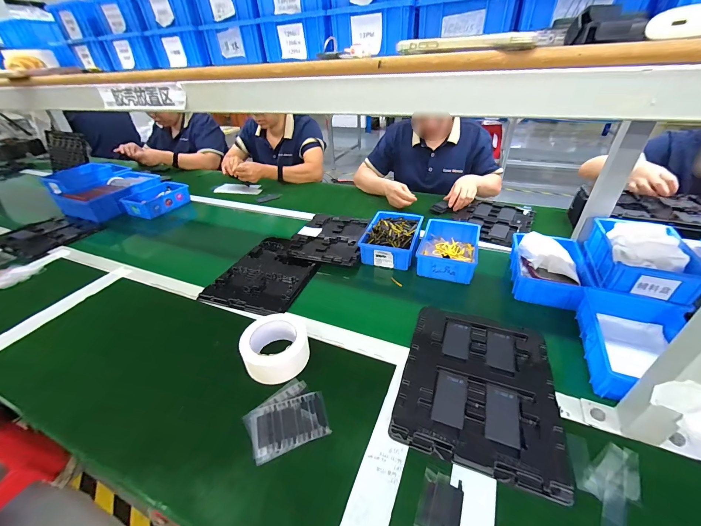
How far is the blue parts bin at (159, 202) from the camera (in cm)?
110.0
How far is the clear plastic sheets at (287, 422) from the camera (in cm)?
44.6
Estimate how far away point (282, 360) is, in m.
0.49
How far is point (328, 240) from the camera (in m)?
0.86
